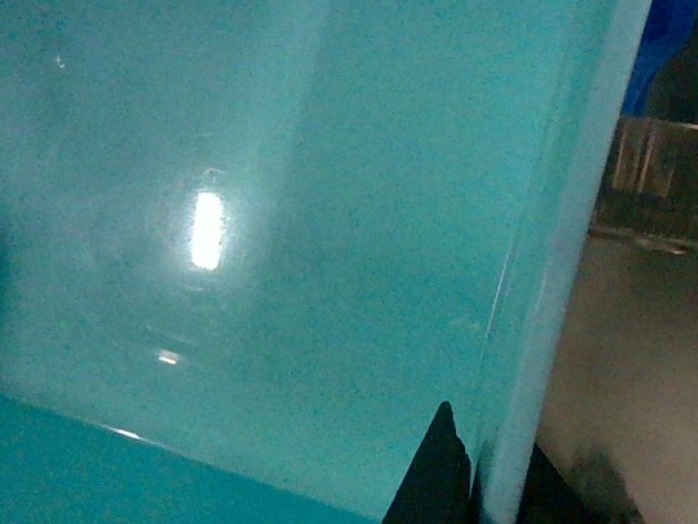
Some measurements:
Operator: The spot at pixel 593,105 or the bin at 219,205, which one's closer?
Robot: Should be the spot at pixel 593,105.
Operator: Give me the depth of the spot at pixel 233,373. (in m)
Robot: 0.186m from the camera.
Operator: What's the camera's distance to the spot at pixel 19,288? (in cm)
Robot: About 20.6cm.
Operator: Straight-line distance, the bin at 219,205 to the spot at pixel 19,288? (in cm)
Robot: It's about 7.0cm.
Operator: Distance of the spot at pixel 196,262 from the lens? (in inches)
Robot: 7.6in from the camera.
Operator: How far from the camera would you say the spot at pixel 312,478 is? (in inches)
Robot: Its depth is about 6.9in.
